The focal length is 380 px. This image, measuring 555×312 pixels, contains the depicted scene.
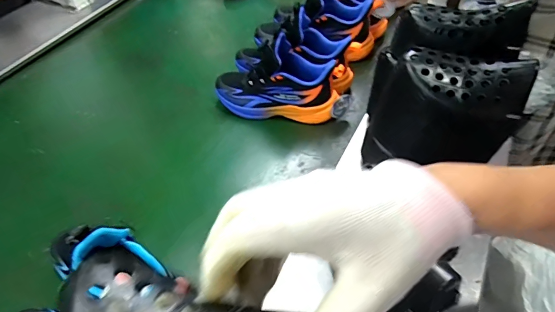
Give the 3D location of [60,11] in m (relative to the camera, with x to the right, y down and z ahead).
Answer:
(-0.607, -0.403, 1.061)

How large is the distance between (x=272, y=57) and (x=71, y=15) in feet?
2.452

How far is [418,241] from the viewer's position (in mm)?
186

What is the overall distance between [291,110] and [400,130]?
0.755 feet

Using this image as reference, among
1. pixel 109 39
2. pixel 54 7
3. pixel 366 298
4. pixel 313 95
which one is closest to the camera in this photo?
pixel 366 298

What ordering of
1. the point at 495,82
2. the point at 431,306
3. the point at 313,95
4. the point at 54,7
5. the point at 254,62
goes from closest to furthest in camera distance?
1. the point at 431,306
2. the point at 495,82
3. the point at 313,95
4. the point at 254,62
5. the point at 54,7

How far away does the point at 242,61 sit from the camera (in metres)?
0.804

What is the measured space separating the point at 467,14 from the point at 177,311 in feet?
1.620

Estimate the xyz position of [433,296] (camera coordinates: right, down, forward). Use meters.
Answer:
(0.148, 0.133, 0.359)

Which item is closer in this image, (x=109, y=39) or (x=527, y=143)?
(x=527, y=143)

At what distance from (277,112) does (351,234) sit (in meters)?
0.541

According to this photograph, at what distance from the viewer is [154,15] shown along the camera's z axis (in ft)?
4.008

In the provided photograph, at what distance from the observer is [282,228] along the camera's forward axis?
0.601 feet

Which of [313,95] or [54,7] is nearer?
[313,95]

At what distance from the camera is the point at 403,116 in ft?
1.687

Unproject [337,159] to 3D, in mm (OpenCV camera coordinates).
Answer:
(104, 6, 658)

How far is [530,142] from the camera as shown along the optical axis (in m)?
0.872

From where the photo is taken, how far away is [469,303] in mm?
469

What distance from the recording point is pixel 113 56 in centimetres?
117.9

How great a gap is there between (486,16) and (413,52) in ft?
0.339

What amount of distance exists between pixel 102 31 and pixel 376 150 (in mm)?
958

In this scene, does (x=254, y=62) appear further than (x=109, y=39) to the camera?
No

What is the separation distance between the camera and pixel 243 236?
186mm
